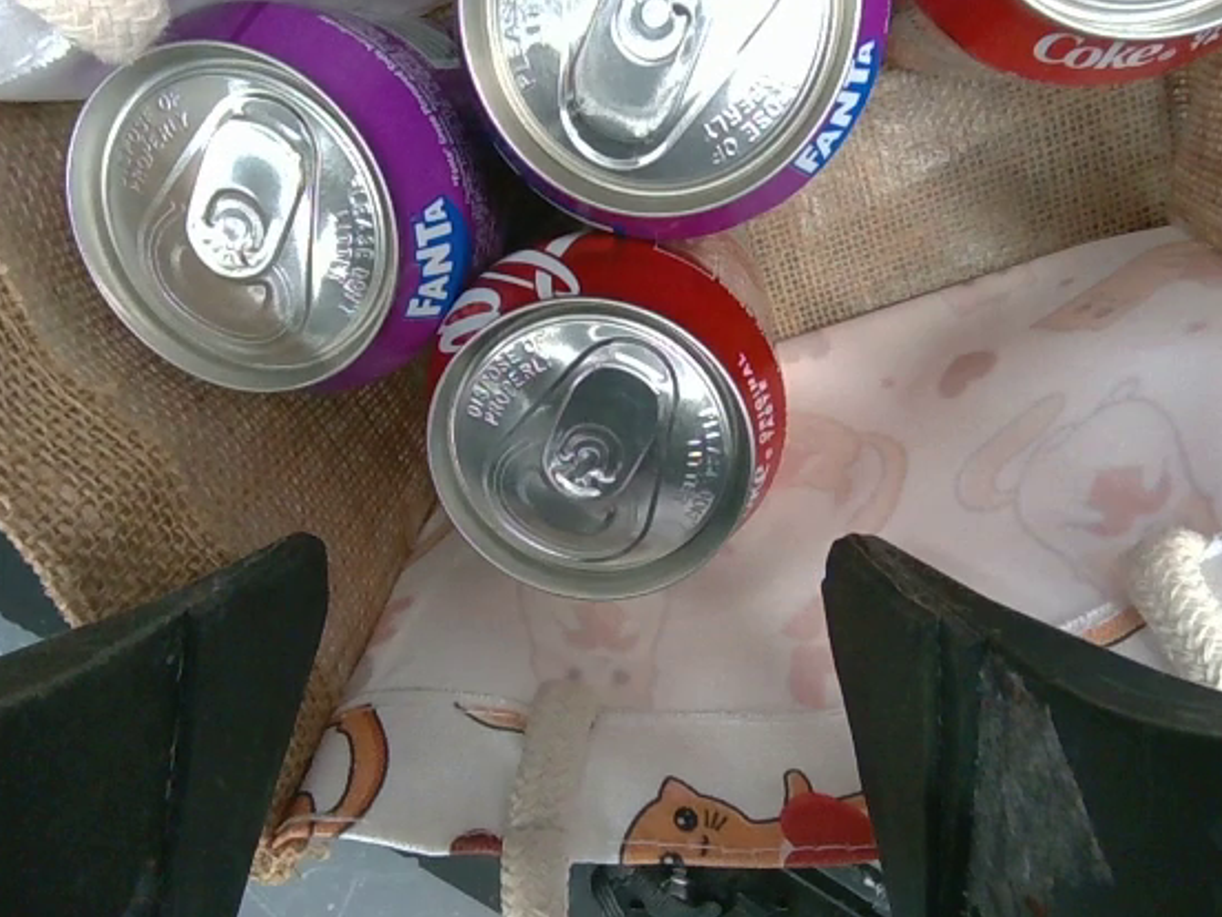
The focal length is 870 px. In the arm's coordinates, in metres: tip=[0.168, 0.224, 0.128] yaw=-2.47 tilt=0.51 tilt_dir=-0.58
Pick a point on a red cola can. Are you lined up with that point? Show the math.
Red cola can: at (605, 439)
Where the gripper would land: (576, 548)
Gap right in the picture ≈ 0.006 m
Gap up in the picture ≈ 0.020 m
Picture right, in the arm's axes = (cos(yaw), sin(yaw)) = (cos(-2.47), sin(-2.47)) = (-0.783, -0.622)
Picture up, in the arm's axes = (-sin(yaw), cos(yaw)) = (0.622, -0.783)
Move = gap right × picture right + gap up × picture up = 0.006 × (-0.783, -0.622) + 0.020 × (0.622, -0.783) = (0.008, -0.019) m
Goal = tip + move = (0.168, 0.224) + (0.008, -0.019) = (0.176, 0.205) m
Distance to move = √(0.008² + (-0.019)²) = 0.021 m
Lined up (within 0.02 m)? 0.021 ≥ 0.02, so no
